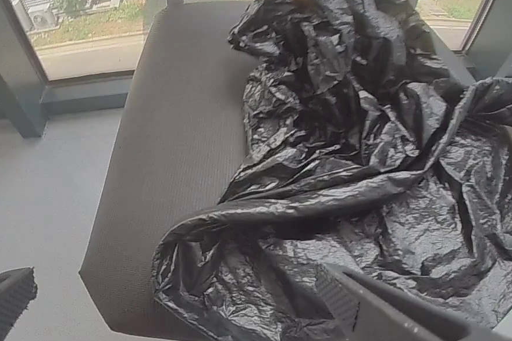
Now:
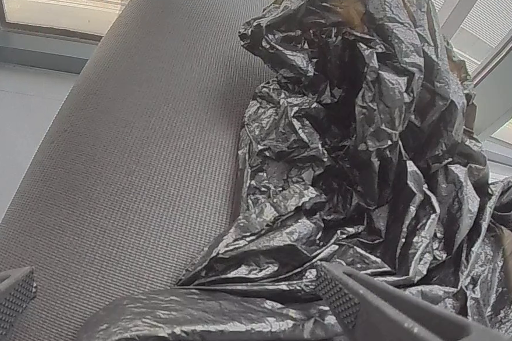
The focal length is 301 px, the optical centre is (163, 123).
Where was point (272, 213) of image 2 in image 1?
[266, 149]
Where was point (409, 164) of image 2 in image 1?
[362, 93]
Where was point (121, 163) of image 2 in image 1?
[167, 148]
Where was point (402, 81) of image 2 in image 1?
[334, 38]
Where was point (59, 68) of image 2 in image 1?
[106, 107]
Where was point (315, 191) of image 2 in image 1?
[296, 130]
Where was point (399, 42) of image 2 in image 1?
[330, 11]
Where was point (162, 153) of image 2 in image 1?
[193, 136]
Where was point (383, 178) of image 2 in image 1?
[346, 108]
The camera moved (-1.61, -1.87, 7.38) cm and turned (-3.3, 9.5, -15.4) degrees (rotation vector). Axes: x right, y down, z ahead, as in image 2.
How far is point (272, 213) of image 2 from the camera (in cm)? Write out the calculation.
Match in image 1: (266, 149)
Lens distortion: too large to triangulate
Estimated depth ≈ 11.6 cm
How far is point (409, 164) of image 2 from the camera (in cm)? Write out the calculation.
Match in image 1: (362, 93)
Lens distortion: too large to triangulate
Estimated depth ≈ 11.5 cm
